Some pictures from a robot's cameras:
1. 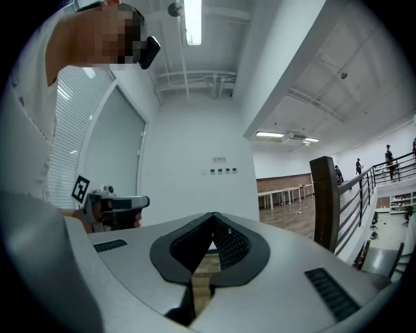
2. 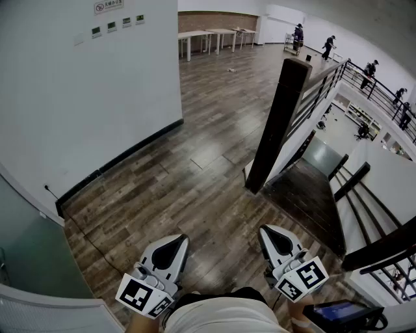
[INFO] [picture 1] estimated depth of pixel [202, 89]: 2.23 meters
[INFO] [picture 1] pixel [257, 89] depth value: 1.24 meters
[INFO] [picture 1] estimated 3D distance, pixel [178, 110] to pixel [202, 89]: 0.93 meters
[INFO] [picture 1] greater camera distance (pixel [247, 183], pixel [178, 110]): pixel [178, 110]
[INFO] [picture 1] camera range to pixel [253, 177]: 1.80 meters
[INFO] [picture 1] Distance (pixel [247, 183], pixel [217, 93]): 2.35 meters
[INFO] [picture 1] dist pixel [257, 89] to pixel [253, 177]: 1.53 meters
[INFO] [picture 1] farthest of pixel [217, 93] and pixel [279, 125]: pixel [279, 125]
